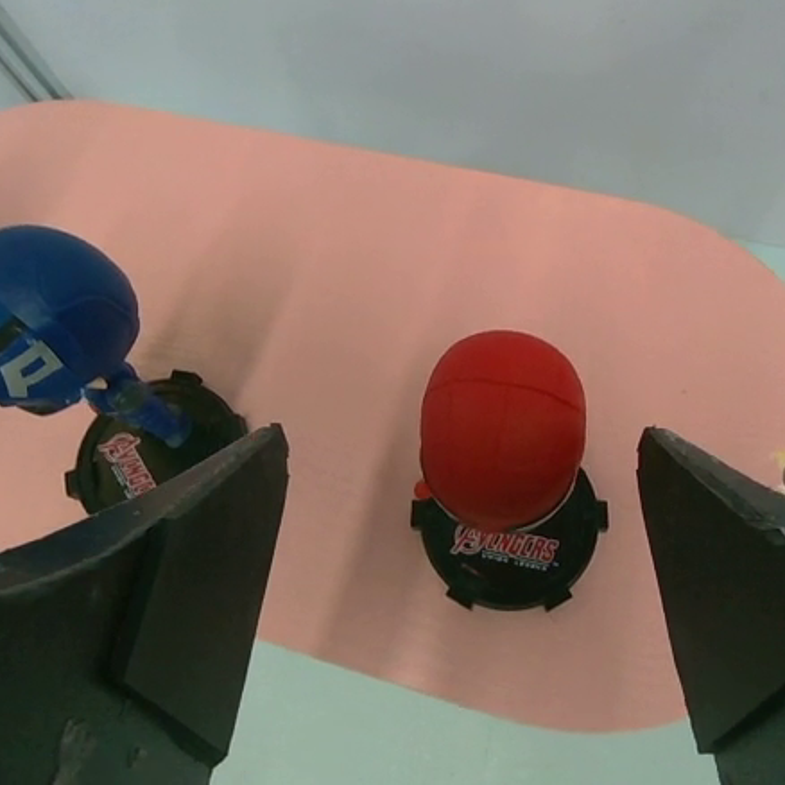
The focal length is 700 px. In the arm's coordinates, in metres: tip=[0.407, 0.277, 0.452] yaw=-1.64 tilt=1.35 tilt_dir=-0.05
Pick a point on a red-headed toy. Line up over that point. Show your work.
Red-headed toy: at (508, 517)
Going straight down, the gripper lands at: (461, 439)
Error right in the image ≈ 0.010 m
Error up in the image ≈ -0.014 m
Image right, in the arm's axes = (cos(yaw), sin(yaw)) = (cos(-1.64), sin(-1.64)) = (-0.069, -0.998)
Image up, in the arm's axes = (-sin(yaw), cos(yaw)) = (0.998, -0.069)
Move = error right * image right + error up * image up = 0.010 * (-0.069, -0.998) + (-0.014) * (0.998, -0.069) = (-0.015, -0.009) m
New position = tip + move = (0.407, 0.277) + (-0.015, -0.009) = (0.392, 0.268) m
Distance to move = sqrt((-0.015)^2 + (-0.009)^2) = 0.017 m
Lined up before moving (within 0.02 m)? 0.017 < 0.02, so yes
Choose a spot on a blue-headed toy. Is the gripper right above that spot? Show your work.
Blue-headed toy: at (31, 314)
Going straight down, the gripper lands at: (461, 439)
Error right in the image ≈ -0.092 m
Error up in the image ≈ 0.026 m
Image right, in the arm's axes = (cos(yaw), sin(yaw)) = (cos(-1.64), sin(-1.64)) = (-0.069, -0.998)
Image up, in the arm's axes = (-sin(yaw), cos(yaw)) = (0.998, -0.069)
Move = error right * image right + error up * image up = -0.092 * (-0.069, -0.998) + 0.026 * (0.998, -0.069) = (0.032, 0.090) m
New position = tip + move = (0.407, 0.277) + (0.032, 0.090) = (0.439, 0.367) m
Distance to move = sqrt(0.032^2 + 0.090^2) = 0.096 m
Lined up (within 0.02 m)? 0.096 >= 0.02, so no
